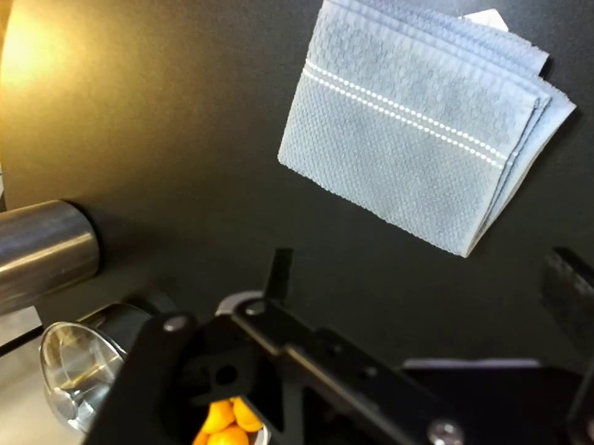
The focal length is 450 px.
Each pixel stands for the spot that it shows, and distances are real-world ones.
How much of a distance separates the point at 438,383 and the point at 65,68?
2.196 feet

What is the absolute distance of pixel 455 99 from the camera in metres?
0.379

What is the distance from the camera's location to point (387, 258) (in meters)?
0.477

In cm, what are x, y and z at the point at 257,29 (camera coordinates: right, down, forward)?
(-4.0, -19.9, 47.6)

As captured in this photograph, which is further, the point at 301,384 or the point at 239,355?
the point at 239,355

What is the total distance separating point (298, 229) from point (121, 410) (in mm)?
438

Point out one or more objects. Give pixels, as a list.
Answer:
- oranges [229, 436]

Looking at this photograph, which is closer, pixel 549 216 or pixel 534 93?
pixel 534 93

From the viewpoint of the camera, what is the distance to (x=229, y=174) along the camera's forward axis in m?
0.545

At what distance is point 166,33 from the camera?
530 mm

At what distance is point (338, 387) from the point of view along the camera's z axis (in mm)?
82

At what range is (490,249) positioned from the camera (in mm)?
421

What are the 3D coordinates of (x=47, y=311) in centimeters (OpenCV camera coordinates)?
(-42.2, 15.2, 81.5)

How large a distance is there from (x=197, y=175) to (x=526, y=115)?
1.235 feet

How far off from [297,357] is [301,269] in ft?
1.460

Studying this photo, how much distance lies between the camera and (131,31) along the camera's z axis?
554mm

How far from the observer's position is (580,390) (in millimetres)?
79

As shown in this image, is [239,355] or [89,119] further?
[89,119]
